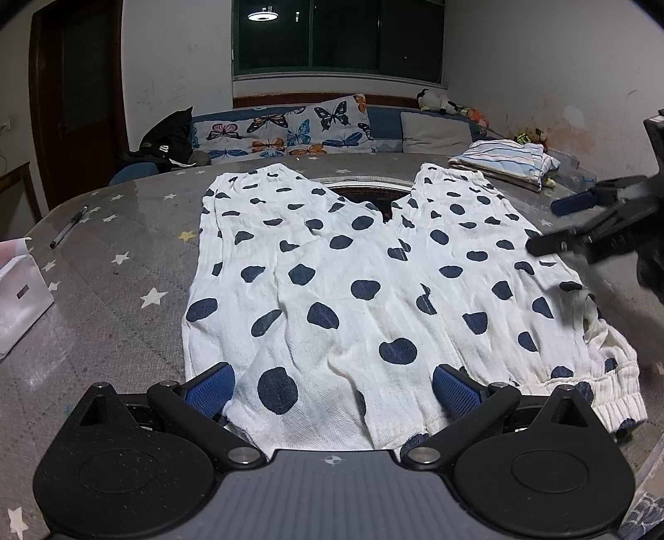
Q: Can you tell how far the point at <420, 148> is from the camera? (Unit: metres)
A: 1.966 metres
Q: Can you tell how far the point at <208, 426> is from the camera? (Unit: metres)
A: 0.071 metres
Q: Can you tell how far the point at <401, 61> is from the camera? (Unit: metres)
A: 2.373 metres
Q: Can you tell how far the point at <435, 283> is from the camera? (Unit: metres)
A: 0.224 metres
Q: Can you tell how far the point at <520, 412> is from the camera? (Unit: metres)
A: 0.082 metres
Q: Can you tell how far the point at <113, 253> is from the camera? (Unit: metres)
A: 0.270 metres
